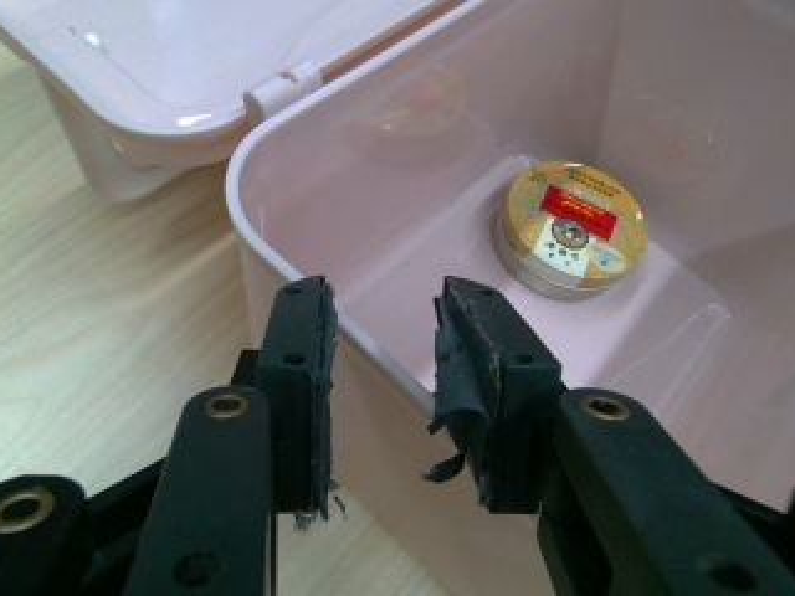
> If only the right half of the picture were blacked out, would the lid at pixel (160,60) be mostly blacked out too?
no
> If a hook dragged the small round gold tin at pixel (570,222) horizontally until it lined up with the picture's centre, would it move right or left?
left
